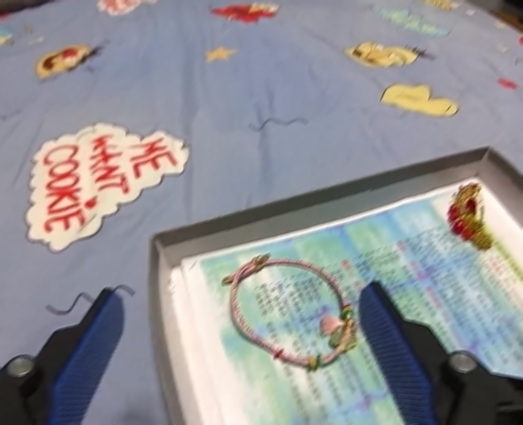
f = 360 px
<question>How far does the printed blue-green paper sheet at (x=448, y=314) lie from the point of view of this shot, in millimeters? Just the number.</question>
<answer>209</answer>
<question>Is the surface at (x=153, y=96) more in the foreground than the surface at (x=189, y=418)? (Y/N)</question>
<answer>N</answer>
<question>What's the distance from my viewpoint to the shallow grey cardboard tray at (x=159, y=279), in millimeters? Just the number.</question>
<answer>205</answer>
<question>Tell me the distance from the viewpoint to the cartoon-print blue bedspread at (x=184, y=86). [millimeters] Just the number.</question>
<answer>400</answer>
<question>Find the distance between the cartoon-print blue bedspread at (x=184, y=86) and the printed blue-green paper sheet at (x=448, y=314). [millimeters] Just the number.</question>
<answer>359</answer>
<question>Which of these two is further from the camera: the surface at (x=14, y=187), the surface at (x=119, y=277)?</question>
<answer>surface at (x=14, y=187)</answer>
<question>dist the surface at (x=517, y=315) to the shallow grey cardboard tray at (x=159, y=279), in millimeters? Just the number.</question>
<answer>245</answer>
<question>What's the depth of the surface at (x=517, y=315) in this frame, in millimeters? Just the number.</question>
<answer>201</answer>
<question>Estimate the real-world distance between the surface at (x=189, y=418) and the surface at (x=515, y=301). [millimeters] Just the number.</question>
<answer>229</answer>
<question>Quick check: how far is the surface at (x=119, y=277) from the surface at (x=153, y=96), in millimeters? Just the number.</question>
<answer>239</answer>
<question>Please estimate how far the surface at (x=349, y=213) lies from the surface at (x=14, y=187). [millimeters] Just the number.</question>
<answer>293</answer>
